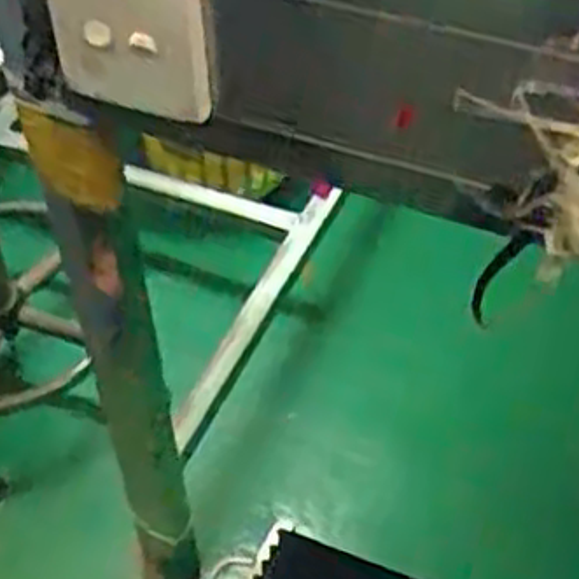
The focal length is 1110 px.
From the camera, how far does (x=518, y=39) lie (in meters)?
0.514

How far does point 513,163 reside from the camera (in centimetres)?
54.4

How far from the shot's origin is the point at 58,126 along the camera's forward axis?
692 millimetres

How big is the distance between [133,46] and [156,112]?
0.043 meters

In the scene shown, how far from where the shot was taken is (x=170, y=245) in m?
1.500

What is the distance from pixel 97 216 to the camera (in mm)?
753

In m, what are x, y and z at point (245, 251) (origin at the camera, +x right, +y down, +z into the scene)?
(-0.057, -0.049, 1.457)

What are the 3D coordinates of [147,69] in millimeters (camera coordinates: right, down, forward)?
(-77, -119, 611)

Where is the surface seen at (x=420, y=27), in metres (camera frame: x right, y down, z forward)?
(0.060, -0.120, 0.527)

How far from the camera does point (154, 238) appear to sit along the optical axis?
1.504 metres

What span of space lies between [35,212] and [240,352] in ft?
1.086

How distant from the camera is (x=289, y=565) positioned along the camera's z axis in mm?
830

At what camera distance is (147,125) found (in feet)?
2.120

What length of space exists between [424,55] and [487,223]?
99 millimetres

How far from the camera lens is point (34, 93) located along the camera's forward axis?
0.677 meters
